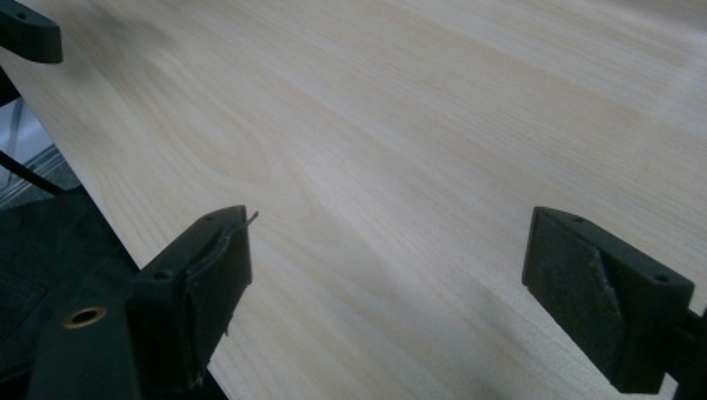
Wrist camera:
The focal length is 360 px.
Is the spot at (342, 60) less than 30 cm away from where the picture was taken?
yes

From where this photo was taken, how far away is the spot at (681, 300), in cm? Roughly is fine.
approx. 6 cm

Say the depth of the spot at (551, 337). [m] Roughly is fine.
approx. 0.12 m

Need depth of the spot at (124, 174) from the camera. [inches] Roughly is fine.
approx. 7 in

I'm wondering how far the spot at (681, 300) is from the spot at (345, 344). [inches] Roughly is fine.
approx. 4 in

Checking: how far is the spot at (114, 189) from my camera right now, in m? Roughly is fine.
approx. 0.18 m

